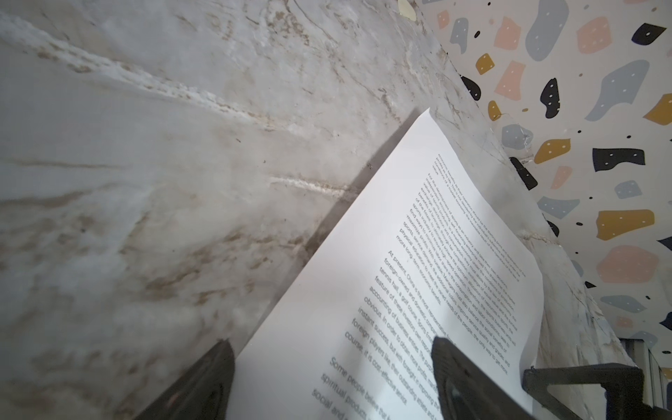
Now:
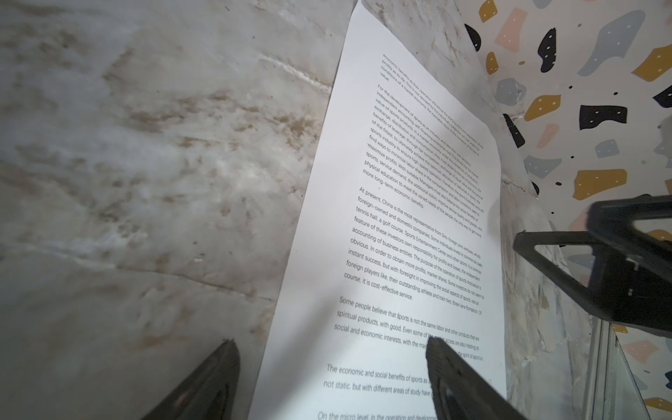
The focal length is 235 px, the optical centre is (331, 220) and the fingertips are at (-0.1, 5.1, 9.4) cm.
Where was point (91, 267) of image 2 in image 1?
out of view
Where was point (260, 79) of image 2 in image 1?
[273, 204]
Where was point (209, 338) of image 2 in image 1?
out of view
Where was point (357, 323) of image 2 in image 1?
out of view
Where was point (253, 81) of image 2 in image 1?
[266, 208]
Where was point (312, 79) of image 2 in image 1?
[323, 188]
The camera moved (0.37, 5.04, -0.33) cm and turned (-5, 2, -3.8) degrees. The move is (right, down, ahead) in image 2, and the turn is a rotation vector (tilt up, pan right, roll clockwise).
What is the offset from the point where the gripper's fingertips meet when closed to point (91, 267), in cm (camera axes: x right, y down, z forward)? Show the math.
In image 1: out of view, so can't triangulate
Depth by eye ≈ 7.9 cm
Right of the camera = (x - centre x) × depth / focal length = (91 - 331) × 7.9 / 235 = -8.1 cm
Down from the camera = (y - centre y) × depth / focal length = (267 - 220) × 7.9 / 235 = 1.6 cm
From the fingertips = (right, down, depth) - fingertips = (-8.1, 1.6, 7.9) - (-0.1, 5.1, 9.4) = (-8.0, -3.5, -1.5) cm
Between the fingers? no
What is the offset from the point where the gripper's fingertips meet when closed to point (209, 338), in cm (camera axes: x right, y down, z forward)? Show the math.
In image 1: out of view, so can't triangulate
Depth by eye ≈ 9.3 cm
Right of the camera ≈ -4.9 cm
Down from the camera ≈ 4.4 cm
From the fingertips = (right, down, depth) - fingertips = (-4.9, 4.4, 9.3) - (-0.1, 5.1, 9.4) = (-4.8, -0.7, -0.1) cm
Between the fingers? maybe
